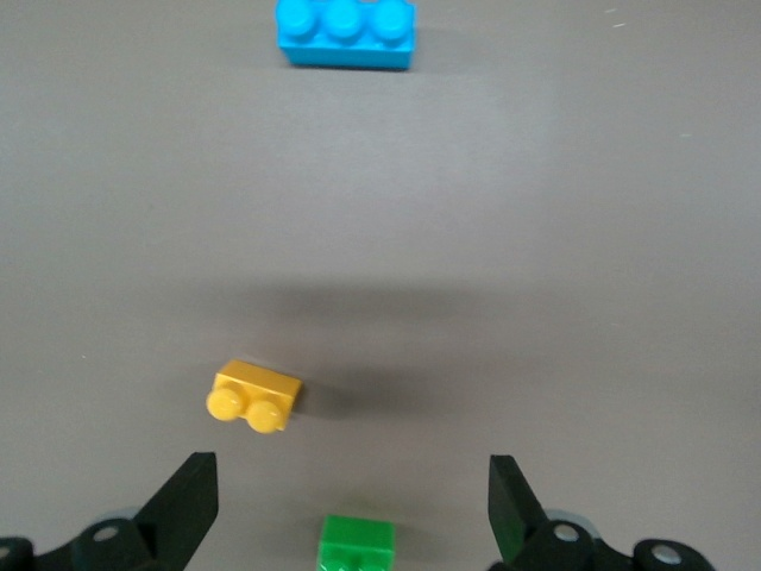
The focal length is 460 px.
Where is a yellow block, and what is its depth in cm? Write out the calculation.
Position in the image: (252, 393)
Opposite edges: (214, 385), (291, 409)
Size in the image = √((291 - 214)² + (409 - 385)²) = 81 px
Real size ≈ 6.3 cm
Depth = focal length × real size / size in the image = 460 × 6.3 / 81 = 35.8 cm
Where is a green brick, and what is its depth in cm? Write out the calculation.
Position in the image: (354, 544)
Opposite edges: (320, 543), (394, 543)
Size in the image = 394 - 320 = 74 px
Real size ≈ 6.4 cm
Depth = focal length × real size / size in the image = 460 × 6.4 / 74 = 39.8 cm
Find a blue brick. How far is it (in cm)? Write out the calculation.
Position in the image: (321, 32)
Opposite edges: (277, 34), (414, 34)
Size in the image = 414 - 277 = 137 px
Real size ≈ 9.5 cm
Depth = focal length × real size / size in the image = 460 × 9.5 / 137 = 31.9 cm
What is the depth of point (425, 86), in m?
0.360
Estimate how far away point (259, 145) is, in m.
0.367
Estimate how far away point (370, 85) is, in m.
0.360
